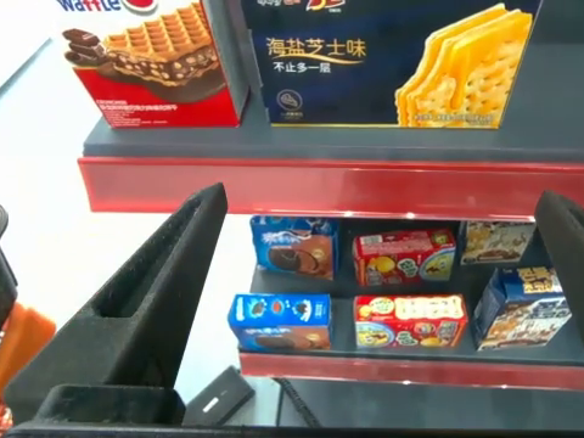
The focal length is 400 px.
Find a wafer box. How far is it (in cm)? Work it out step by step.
Pixel: (153, 61)
Edges: (72, 63), (222, 63)
Span in the image = 222 − 72 = 150 px
Physical span ≈ 9.1 cm
Depth = focal length × physical span / span in the image = 400 × 9.1 / 150 = 24.3 cm
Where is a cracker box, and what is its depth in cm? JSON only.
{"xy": [385, 61], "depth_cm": 23.5}
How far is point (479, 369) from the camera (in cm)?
59.4
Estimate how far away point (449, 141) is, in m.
0.268
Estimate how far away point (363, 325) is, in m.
0.568
